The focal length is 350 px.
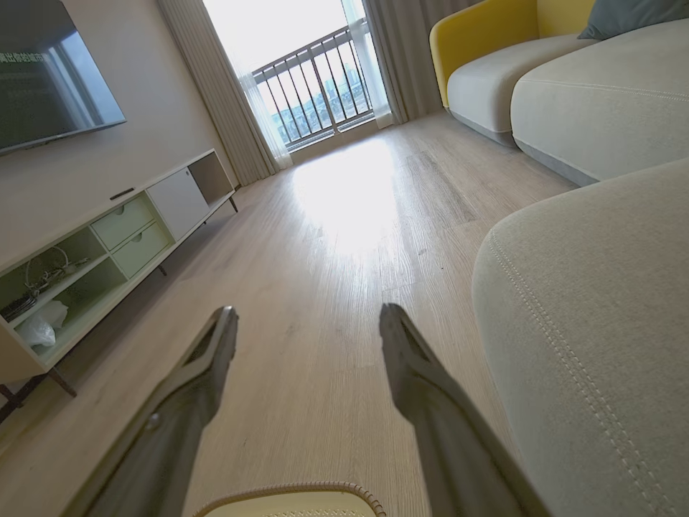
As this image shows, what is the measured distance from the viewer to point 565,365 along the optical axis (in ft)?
0.941

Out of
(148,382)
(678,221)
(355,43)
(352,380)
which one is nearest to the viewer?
(678,221)

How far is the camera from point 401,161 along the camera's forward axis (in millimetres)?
2160

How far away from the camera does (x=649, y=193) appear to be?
390mm

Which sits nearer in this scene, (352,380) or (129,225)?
(352,380)

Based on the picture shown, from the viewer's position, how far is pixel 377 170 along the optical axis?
7.189 ft

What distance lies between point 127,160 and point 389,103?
2.253 m

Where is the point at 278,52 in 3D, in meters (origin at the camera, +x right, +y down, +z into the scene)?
(-0.593, -1.858, 3.142)

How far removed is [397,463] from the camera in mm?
600

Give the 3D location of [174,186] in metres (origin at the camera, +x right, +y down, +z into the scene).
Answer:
(-0.943, -0.399, 1.875)

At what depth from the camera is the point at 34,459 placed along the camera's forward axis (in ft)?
3.000

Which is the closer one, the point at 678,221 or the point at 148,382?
the point at 678,221

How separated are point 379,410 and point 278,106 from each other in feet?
10.695

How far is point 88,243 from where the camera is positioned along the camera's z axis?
134.9cm

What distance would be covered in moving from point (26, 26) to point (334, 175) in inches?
72.38

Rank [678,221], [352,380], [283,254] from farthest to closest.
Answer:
[283,254] > [352,380] > [678,221]

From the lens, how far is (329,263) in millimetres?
1336

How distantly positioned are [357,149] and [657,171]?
2.668m

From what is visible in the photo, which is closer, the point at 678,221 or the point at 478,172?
the point at 678,221

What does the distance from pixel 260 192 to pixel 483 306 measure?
265.0 centimetres

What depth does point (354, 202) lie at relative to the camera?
1837 millimetres

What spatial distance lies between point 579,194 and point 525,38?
236.9cm

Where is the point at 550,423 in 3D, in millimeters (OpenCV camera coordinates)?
(165, 133, 302)
